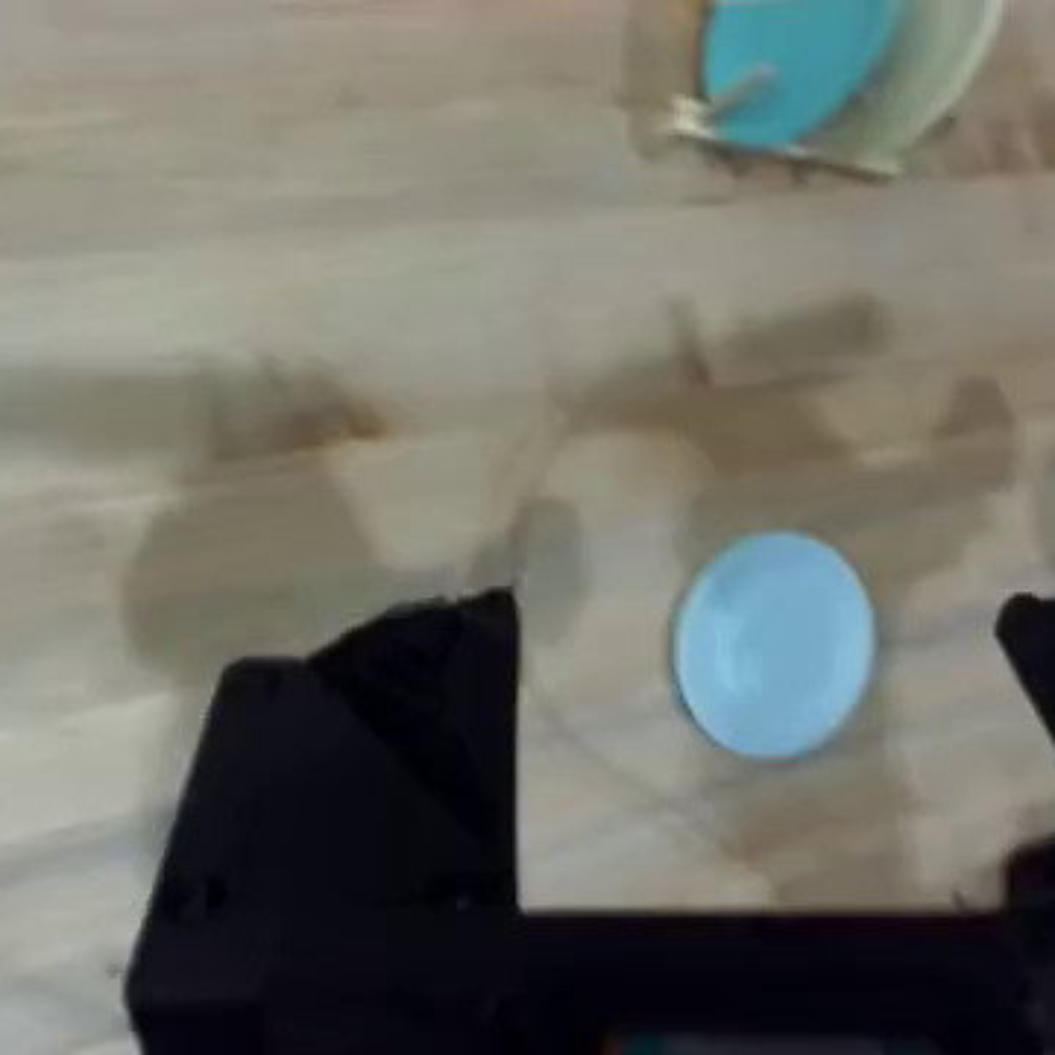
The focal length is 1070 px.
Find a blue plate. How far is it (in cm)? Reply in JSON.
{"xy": [772, 646], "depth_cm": 53.8}
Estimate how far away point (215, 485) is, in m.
0.446
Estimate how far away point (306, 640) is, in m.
0.461
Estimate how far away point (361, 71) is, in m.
0.461
